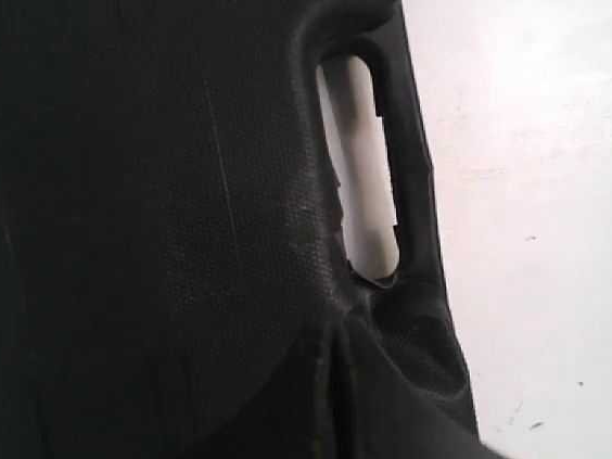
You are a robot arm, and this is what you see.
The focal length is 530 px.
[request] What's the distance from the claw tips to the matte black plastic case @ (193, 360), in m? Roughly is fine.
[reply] 0.07m from the fingertips.
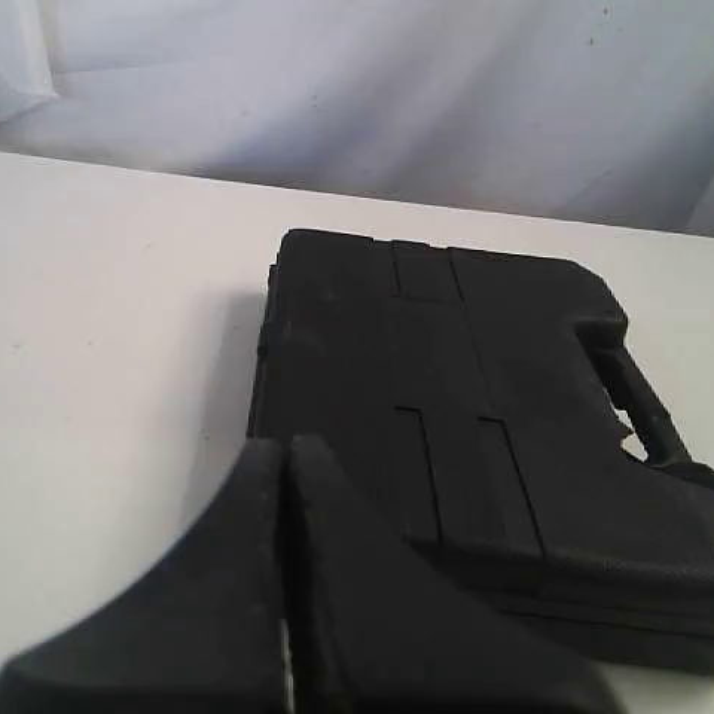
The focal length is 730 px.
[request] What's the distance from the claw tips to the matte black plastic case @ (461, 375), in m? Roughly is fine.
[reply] 0.25m from the fingertips.
